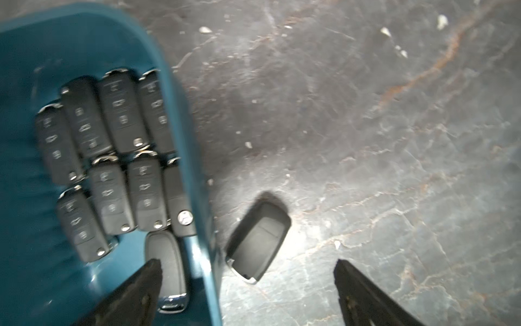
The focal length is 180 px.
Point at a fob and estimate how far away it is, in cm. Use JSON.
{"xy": [116, 86], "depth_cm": 15.6}
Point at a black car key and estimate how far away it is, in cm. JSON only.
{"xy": [57, 146], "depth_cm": 16.2}
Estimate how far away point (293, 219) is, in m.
0.181
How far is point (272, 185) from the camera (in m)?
0.178
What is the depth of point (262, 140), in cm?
17.4
